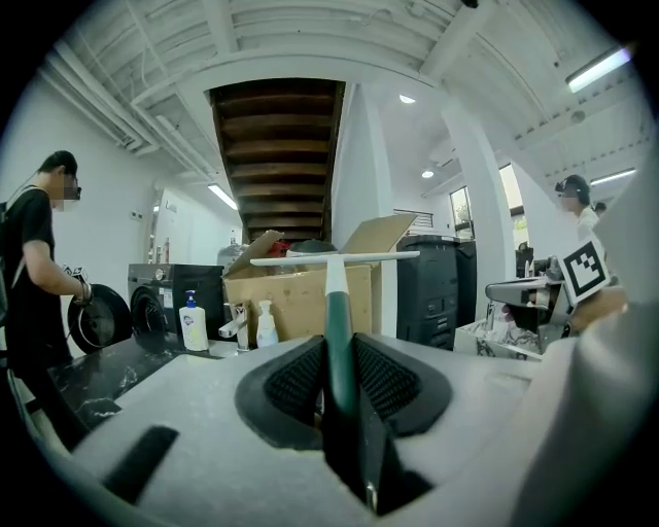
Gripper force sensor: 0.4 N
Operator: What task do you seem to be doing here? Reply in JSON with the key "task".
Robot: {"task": "holding a tool with a green handle and a white crossbar in the gripper"}
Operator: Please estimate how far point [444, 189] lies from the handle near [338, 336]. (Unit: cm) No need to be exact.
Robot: About 773cm.
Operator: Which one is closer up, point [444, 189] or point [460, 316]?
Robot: Point [460, 316].
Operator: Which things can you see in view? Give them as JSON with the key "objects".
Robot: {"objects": ["green-handled tool with a white crossbar", "black gripper fingers", "cardboard box", "pump bottles", "front-loading washing machine", "dark countertop", "people", "wooden stairs", "black-and-white square marker", "ceiling lights"]}
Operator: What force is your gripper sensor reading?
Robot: The gripper force sensor reads 0.4 N.
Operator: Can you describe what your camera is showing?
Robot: A gripper holds a green-handled tool with a white crossbar in a white-walled room with an open cardboard box, pump bottles, a washing machine, wooden stairs overhead and people at either side.
